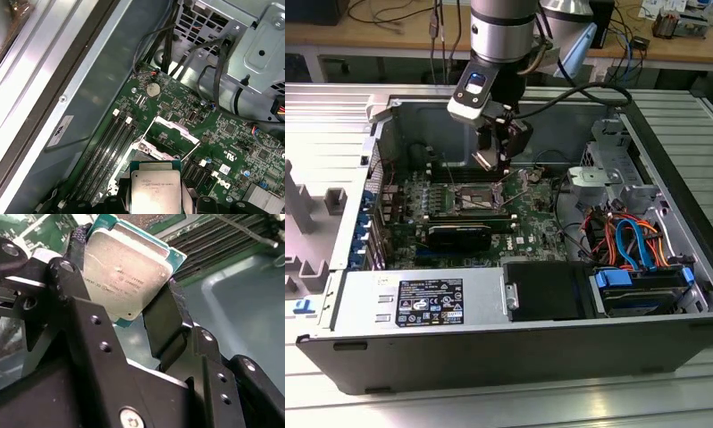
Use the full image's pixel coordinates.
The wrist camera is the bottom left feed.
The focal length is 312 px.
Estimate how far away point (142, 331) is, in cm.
26.2
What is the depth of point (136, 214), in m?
0.234
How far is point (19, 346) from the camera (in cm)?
32.9
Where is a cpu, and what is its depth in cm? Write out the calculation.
Location: (127, 272)
Edges: (84, 250), (157, 292)
Size in the image = sqrt((157 - 84)**2 + (292 - 250)**2) = 84 px
Physical size ~ 4.2 cm
Distance = focal length * physical size / size in the image = 312 * 4.2 / 84 = 15.6 cm
